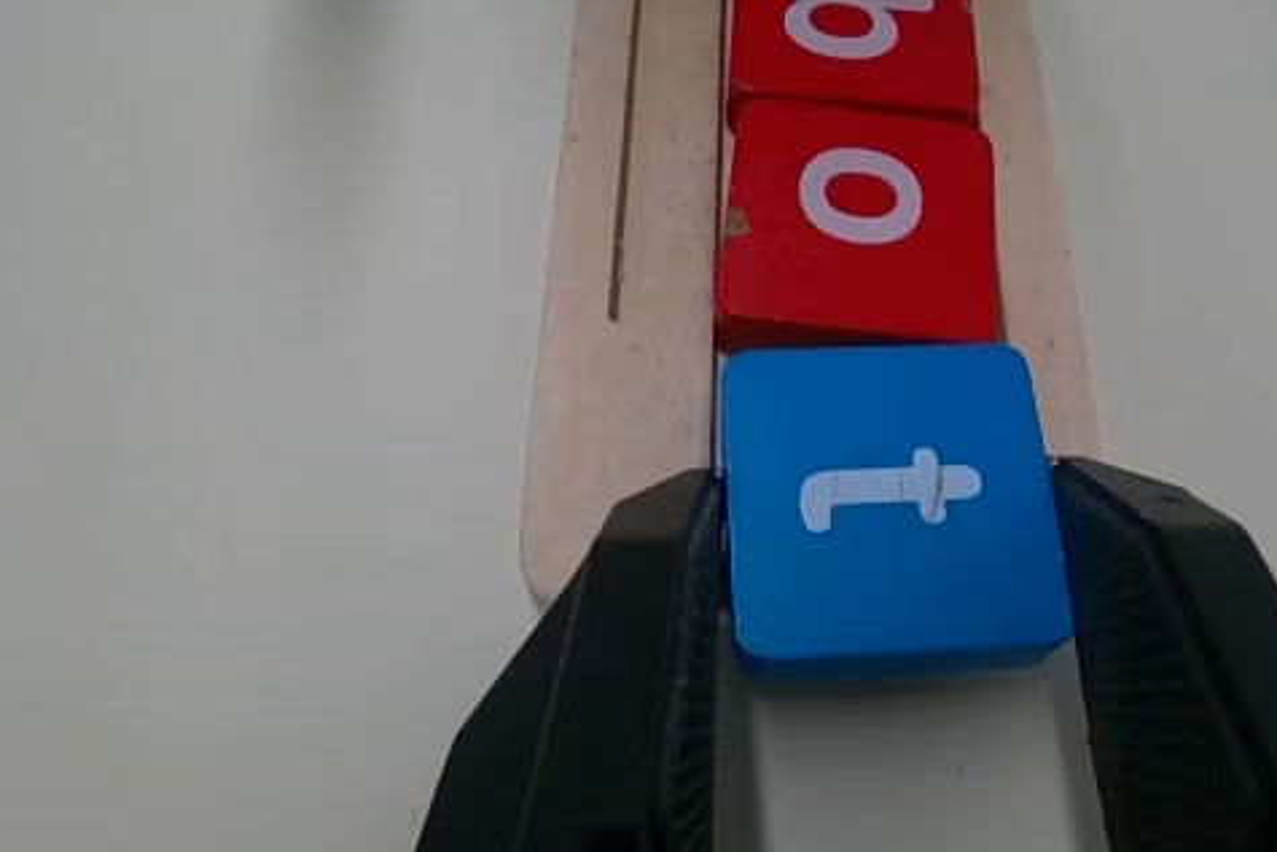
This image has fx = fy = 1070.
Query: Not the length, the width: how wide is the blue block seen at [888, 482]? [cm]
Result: My estimate is 3.0cm.
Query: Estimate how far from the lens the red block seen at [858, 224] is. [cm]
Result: 12.2cm, roughly.
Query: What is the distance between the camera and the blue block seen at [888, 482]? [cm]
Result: 9.6cm, roughly.
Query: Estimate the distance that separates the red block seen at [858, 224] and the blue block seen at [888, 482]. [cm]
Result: Around 3.8cm, point to point.
